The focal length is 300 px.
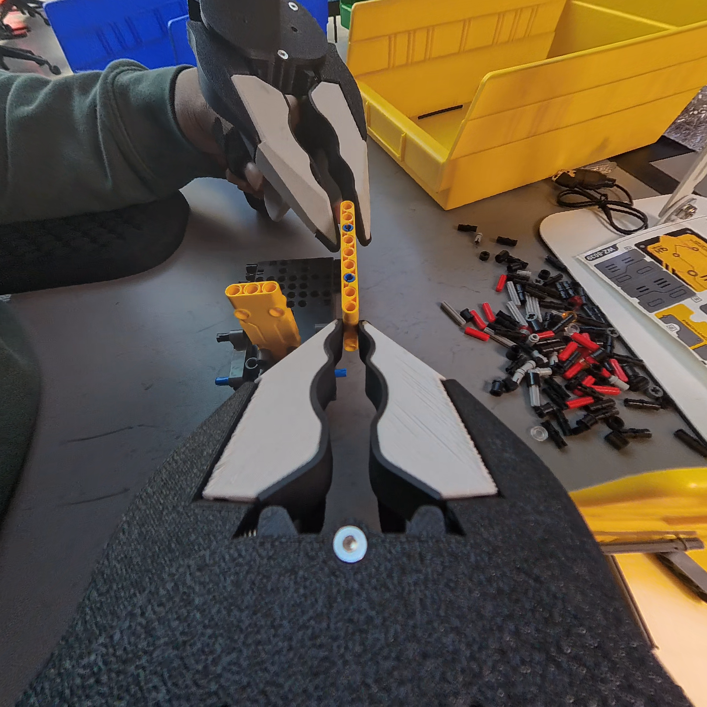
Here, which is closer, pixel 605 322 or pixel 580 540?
pixel 580 540

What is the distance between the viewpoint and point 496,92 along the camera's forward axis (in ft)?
0.65

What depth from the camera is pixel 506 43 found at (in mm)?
358

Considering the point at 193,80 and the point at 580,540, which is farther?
the point at 193,80

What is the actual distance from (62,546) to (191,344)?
0.412 feet

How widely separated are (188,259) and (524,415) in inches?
11.29

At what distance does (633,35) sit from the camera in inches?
12.19

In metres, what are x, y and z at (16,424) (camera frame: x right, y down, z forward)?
(-0.208, 0.044, 0.182)

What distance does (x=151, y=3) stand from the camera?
0.41m

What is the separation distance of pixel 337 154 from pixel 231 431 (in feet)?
0.55

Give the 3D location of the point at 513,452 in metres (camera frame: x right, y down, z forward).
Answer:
(0.039, 0.024, 0.073)

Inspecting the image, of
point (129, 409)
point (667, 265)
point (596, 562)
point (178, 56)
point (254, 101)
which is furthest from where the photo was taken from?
point (178, 56)

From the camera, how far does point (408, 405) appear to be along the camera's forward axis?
3.42 inches

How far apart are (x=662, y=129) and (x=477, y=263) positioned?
0.27 metres

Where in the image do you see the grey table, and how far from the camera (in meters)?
(134,421), 0.185 meters

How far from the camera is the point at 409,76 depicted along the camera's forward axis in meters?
0.34

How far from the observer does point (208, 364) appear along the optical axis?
0.20 m

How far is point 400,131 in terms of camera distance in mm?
265
